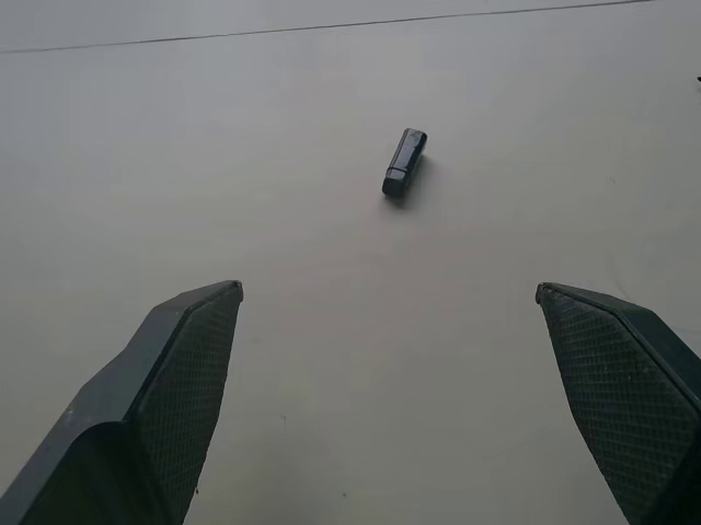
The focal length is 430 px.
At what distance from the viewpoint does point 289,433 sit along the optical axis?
0.095m

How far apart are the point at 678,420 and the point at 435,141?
0.147m

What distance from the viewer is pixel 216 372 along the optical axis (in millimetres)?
83

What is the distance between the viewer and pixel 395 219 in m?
0.163

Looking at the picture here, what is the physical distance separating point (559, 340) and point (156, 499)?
0.267 ft

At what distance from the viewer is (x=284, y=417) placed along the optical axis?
0.097m

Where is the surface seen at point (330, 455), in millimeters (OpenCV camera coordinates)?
(-5, 43, 96)

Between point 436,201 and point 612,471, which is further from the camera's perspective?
point 436,201

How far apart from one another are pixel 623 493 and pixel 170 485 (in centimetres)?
7.2

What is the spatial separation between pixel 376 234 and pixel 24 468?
0.122 metres

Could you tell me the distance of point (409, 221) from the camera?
16.3 centimetres

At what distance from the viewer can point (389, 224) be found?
161mm

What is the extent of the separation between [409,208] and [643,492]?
0.388 ft

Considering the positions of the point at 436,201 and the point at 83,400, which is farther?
the point at 436,201

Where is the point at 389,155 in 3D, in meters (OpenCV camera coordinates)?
(0.016, -0.045, 0.179)

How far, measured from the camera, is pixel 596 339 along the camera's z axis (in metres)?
0.078

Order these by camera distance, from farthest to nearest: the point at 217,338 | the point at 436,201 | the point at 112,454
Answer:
the point at 436,201 > the point at 217,338 > the point at 112,454

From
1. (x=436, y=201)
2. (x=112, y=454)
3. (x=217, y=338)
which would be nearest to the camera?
(x=112, y=454)

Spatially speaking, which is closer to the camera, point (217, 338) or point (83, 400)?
point (83, 400)

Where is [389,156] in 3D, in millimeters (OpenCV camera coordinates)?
(16, -44, 178)

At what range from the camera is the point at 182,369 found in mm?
67

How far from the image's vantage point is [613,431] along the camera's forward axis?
0.072 metres

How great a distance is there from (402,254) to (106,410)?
0.113 m
